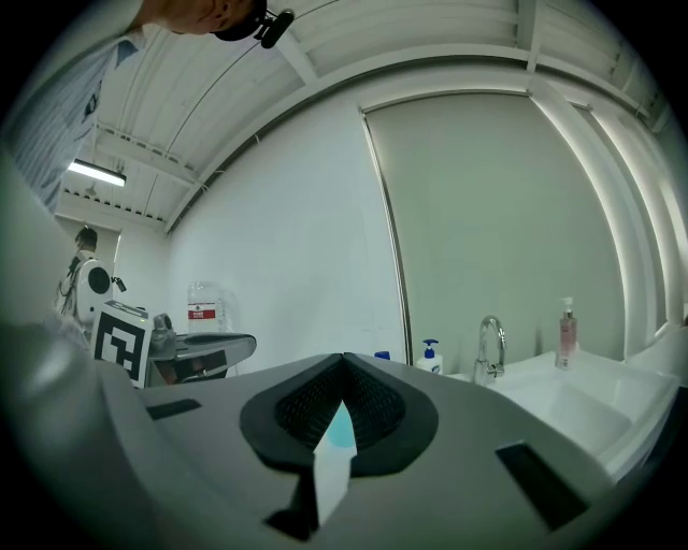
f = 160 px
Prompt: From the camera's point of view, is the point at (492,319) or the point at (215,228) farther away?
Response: The point at (215,228).

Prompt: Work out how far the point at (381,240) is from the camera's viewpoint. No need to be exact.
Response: 63 cm.

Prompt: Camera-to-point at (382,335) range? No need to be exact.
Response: 58 cm.

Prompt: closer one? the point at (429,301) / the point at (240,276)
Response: The point at (429,301).

